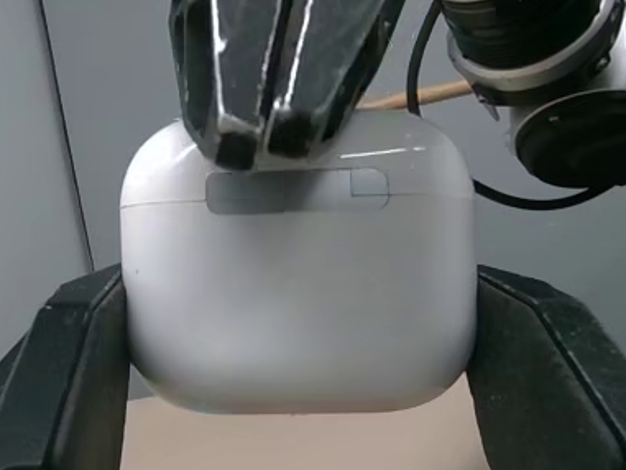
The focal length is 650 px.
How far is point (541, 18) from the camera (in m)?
0.243
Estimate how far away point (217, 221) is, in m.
0.084
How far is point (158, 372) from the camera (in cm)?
8.9
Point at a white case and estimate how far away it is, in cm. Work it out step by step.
Position in the image: (296, 268)
Edges: (123, 271), (476, 259)
Apparent size = √((476 - 123)² + (271 - 259)²) = 353 px
Real size ≈ 4.8 cm
Distance = focal length · real size / apparent size = 650 · 4.8 / 353 = 8.8 cm
